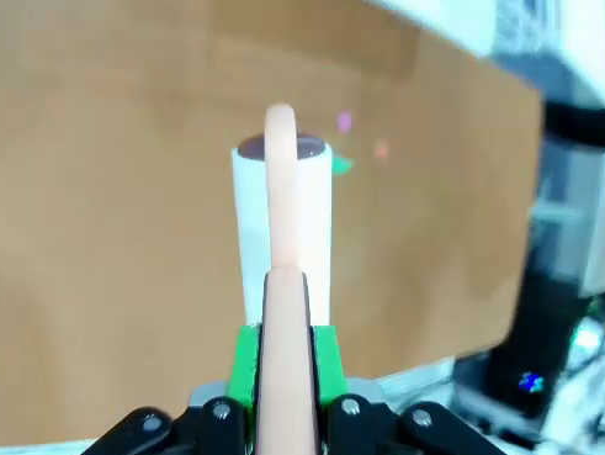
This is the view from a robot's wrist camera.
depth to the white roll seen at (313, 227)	7 inches.
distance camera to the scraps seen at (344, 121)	23 inches.
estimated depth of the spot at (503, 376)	87 inches.
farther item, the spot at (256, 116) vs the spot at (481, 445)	The spot at (256, 116).
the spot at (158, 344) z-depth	19 inches.
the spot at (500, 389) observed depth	89 inches.
